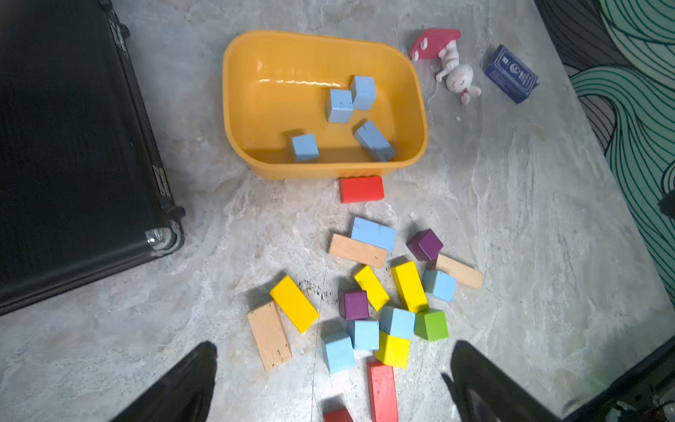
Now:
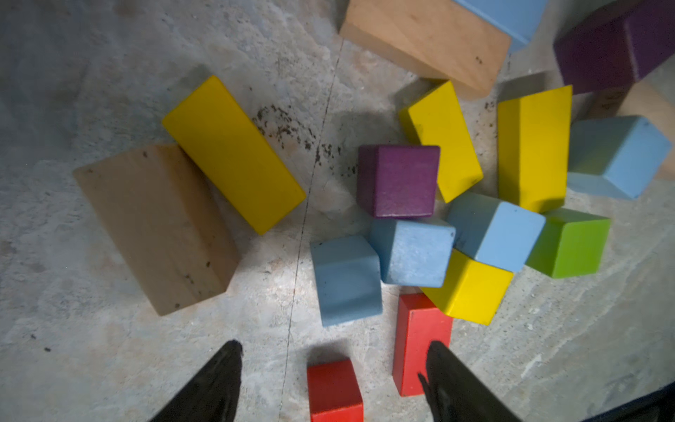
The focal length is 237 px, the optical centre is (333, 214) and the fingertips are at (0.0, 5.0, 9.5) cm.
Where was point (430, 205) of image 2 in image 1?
[367, 313]
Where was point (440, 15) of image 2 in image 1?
[359, 246]
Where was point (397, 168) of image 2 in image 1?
[351, 300]
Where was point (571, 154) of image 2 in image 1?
[425, 285]
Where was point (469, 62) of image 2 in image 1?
[373, 259]
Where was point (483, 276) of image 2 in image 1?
[396, 342]
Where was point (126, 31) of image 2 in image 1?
[256, 262]
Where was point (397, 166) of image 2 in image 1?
[351, 299]
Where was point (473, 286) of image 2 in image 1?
[393, 348]
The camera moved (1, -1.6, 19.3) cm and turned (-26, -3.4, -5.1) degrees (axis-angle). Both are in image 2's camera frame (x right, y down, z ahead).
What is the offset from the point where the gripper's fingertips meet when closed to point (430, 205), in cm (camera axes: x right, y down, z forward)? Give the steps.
Same point in image 1: (367, 313)
Lens distortion: small
Without the rotation = (367, 313) rotated by (26, 3.4, 5.1) degrees = (375, 204)
Shift in x = 375 - 430 = -55 px
Pixels from centre = 375 - 333 = 42 px
Depth = (focal length × move right - pixels from centre × move ahead) / shift = (237 × 1 - 42 × 19.3) / (-55) = (237 - 810.6) / (-55) = -573.6 / (-55) = 10.4 cm
Right of the camera = (x - centre x) × depth / focal length = (430 - 333) × 10.4 / 237 = 4.3 cm
Down from the camera = (y - centre y) × depth / focal length = (205 - 214) × 10.4 / 237 = -0.4 cm
From the fingertips = (right, down, depth) - fingertips = (4.3, -0.4, 10.4) - (0.0, 5.0, 9.5) = (4.3, -5.4, 0.9) cm
If I closed now, would that point be between the fingertips? no
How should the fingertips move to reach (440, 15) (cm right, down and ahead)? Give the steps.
Same point in image 1: (359, 246)
Lens distortion: small, but non-square pixels can throw off triangulation
Depth ≈ 10.0 cm
Right of the camera ≈ 4.5 cm
Down from the camera ≈ -7.9 cm
From the fingertips = (right, down, depth) - fingertips = (4.5, -7.9, 10.0) - (0.0, 5.0, 9.5) = (4.5, -12.9, 0.5) cm
If I closed now, would that point be between the fingertips? no
